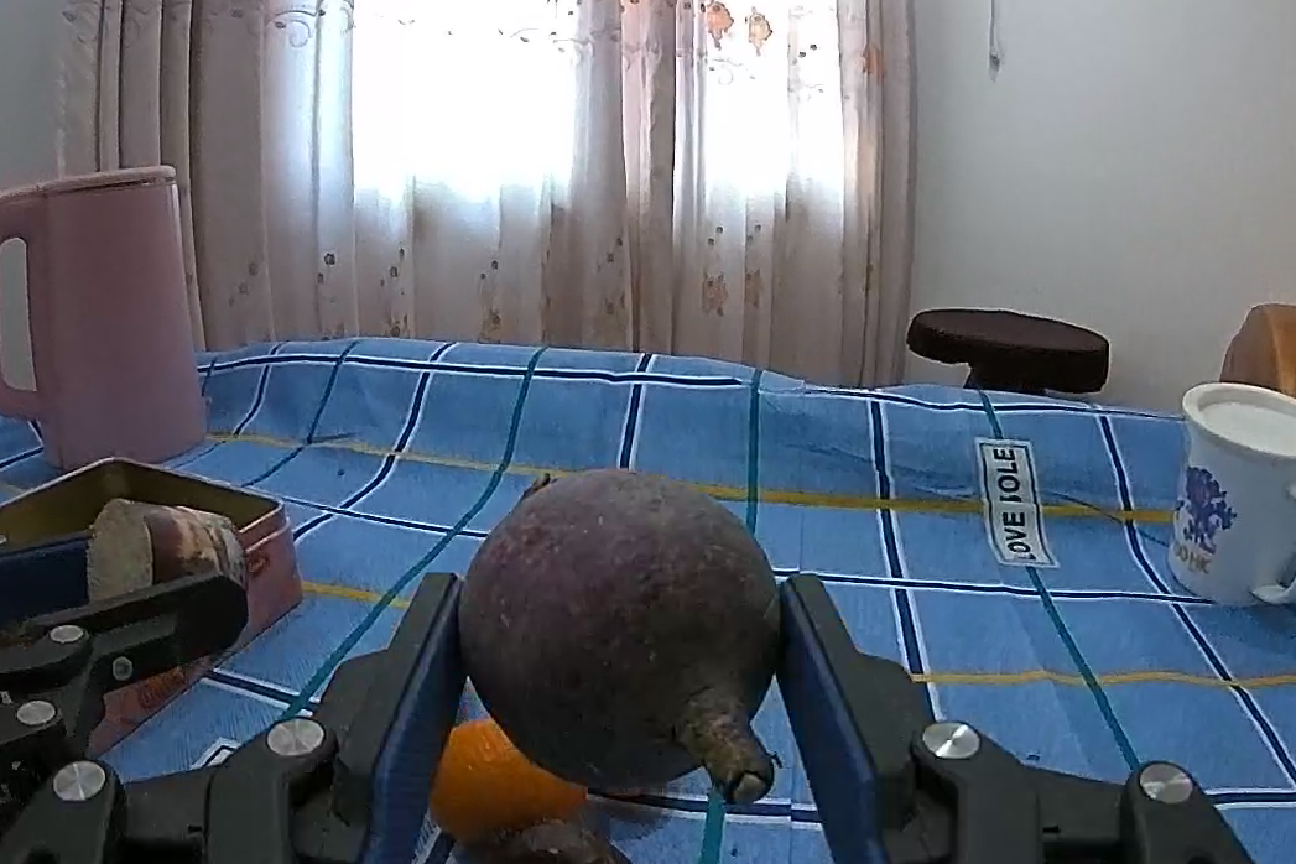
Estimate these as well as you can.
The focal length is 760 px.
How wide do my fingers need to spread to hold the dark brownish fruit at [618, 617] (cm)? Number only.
4.4
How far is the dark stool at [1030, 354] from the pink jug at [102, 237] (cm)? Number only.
198.7
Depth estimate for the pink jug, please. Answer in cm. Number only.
43.0
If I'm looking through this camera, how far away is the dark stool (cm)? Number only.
179.3
